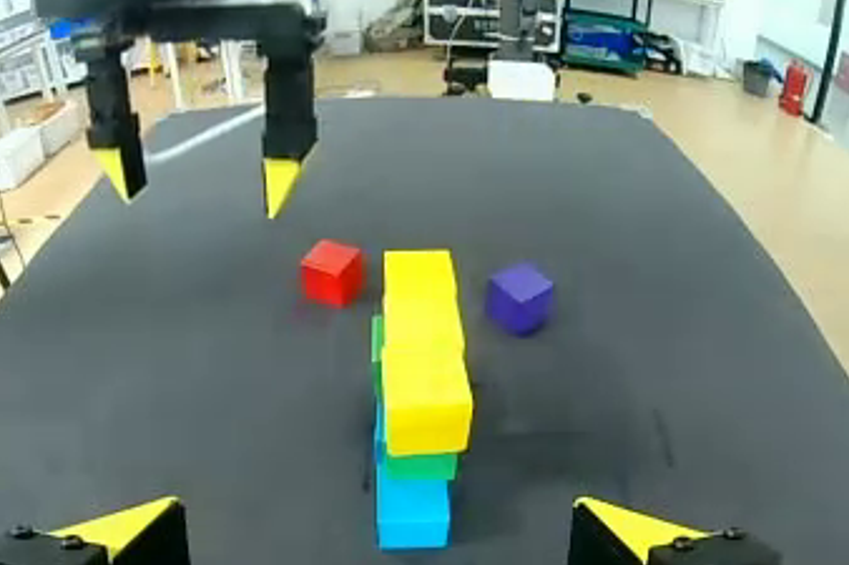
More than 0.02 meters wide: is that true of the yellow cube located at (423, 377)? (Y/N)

Y

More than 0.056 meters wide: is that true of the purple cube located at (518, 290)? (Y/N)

N

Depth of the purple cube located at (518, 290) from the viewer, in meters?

0.321

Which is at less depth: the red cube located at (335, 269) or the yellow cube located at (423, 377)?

yellow cube

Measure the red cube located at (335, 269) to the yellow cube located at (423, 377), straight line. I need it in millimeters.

164

